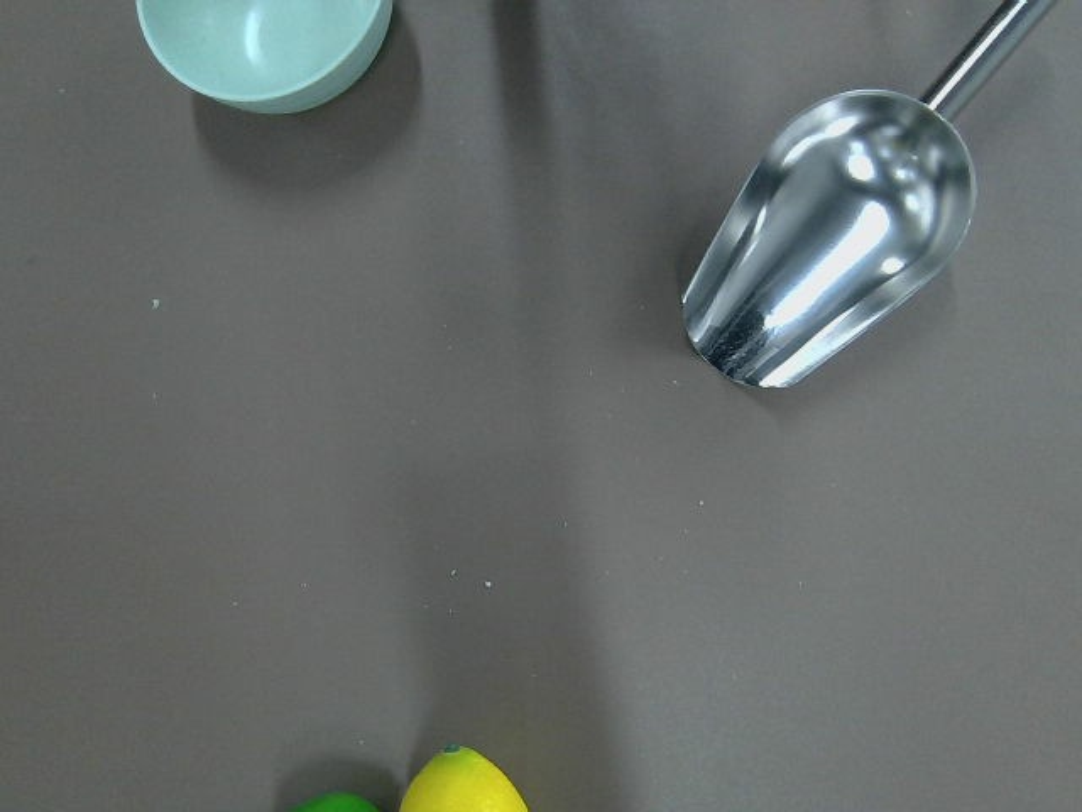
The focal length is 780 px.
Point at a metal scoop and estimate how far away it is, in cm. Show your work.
Pixel: (854, 210)
Endpoints: (793, 120), (962, 238)
Size in pixels = sqrt((962 - 793)^2 + (238 - 120)^2) = 206 px
True size ≈ 9.5 cm
Depth = focal length * true size / size in pixels = 780 * 9.5 / 206 = 36.0 cm
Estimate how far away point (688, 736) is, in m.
0.390
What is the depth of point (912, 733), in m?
0.376
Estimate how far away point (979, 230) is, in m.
0.389
